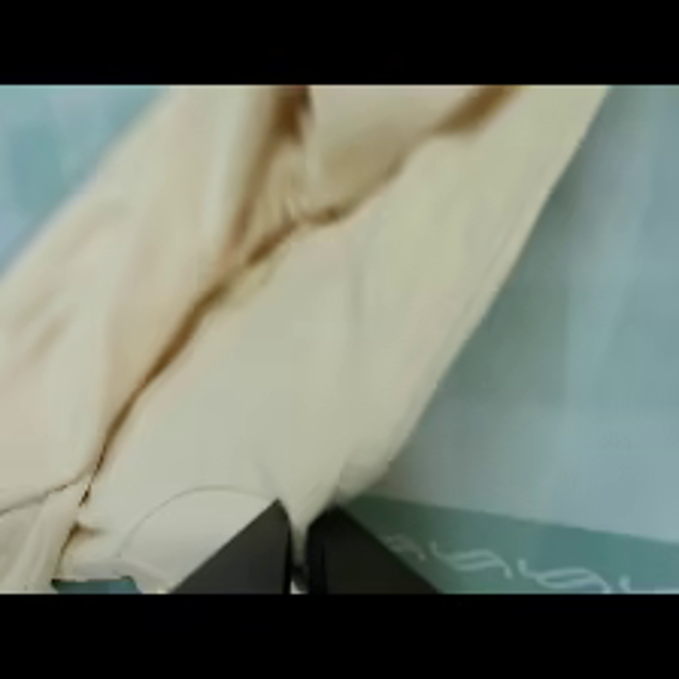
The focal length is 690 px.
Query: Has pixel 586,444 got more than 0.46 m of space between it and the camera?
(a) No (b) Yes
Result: (a)
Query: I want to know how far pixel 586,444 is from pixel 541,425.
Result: 0.016 m
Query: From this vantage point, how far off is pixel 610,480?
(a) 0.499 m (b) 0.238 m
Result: (b)
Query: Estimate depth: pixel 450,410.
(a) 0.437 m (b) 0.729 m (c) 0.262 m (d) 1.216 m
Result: (c)
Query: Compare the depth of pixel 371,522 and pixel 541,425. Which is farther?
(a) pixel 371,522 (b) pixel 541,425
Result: (a)
